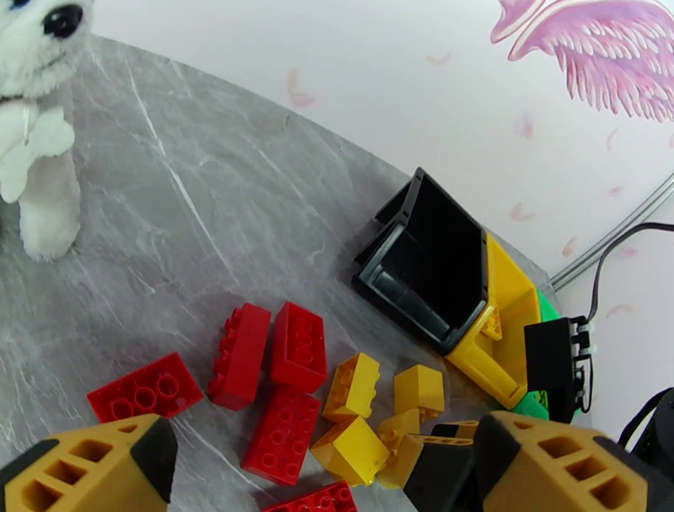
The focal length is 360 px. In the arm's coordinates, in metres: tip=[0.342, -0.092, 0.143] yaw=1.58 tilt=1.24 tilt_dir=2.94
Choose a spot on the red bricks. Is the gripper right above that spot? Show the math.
Red bricks: at (295, 344)
Going straight down, the gripper lands at: (207, 467)
Gap right in the picture ≈ 0.041 m
Gap up in the picture ≈ 0.087 m
Picture right, in the arm's axes = (cos(yaw), sin(yaw)) = (cos(1.58), sin(1.58)) = (-0.009, 1.000)
Picture up, in the arm's axes = (-sin(yaw), cos(yaw)) = (-1.000, -0.009)
Move = gap right × picture right + gap up × picture up = 0.041 × (-0.009, 1.000) + 0.087 × (-1.000, -0.009) = (-0.087, 0.040) m
Goal = tip + move = (0.342, -0.092) + (-0.087, 0.040) = (0.255, -0.052) m
Length of the move = √((-0.087)² + 0.040²) = 0.096 m
Lined up (within 0.02 m)? 0.096 ≥ 0.02, so no
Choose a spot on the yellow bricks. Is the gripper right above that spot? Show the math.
Yellow bricks: at (352, 386)
Going straight down, the gripper lands at: (207, 467)
Gap right in the picture ≈ 0.087 m
Gap up in the picture ≈ 0.066 m
Picture right, in the arm's axes = (cos(yaw), sin(yaw)) = (cos(1.58), sin(1.58)) = (-0.009, 1.000)
Picture up, in the arm's axes = (-sin(yaw), cos(yaw)) = (-1.000, -0.009)
Move = gap right × picture right + gap up × picture up = 0.087 × (-0.009, 1.000) + 0.066 × (-1.000, -0.009) = (-0.067, 0.086) m
Goal = tip + move = (0.342, -0.092) + (-0.067, 0.086) = (0.275, -0.006) m
Length of the move = √((-0.067)² + 0.086²) = 0.109 m
Lined up (within 0.02 m)? 0.109 ≥ 0.02, so no
